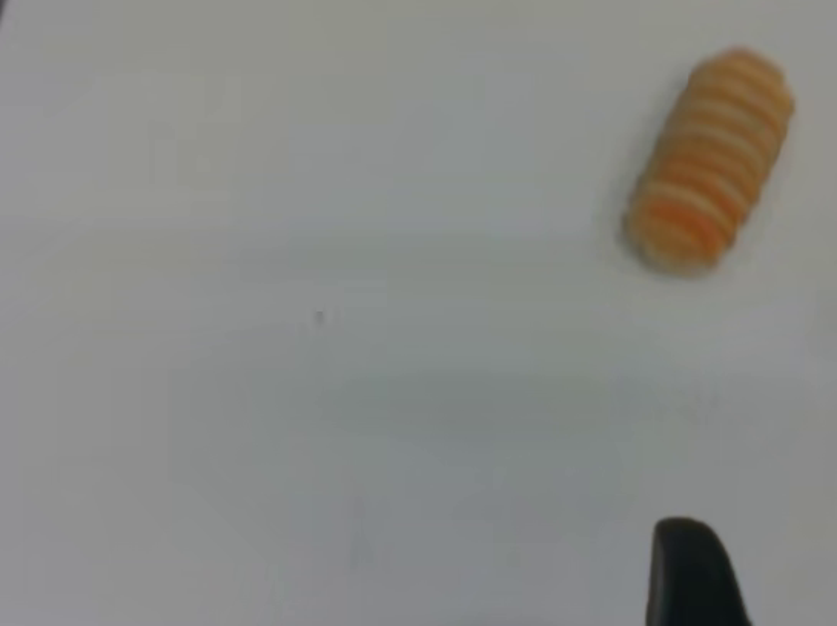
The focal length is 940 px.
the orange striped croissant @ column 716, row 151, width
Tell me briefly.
About 6.0 centimetres, judging by the image.

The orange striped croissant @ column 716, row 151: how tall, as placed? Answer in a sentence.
It's 4.4 centimetres tall.

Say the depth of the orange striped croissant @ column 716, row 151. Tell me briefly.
Roughly 49.8 centimetres.

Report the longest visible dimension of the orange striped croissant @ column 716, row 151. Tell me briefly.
Probably 13.3 centimetres.

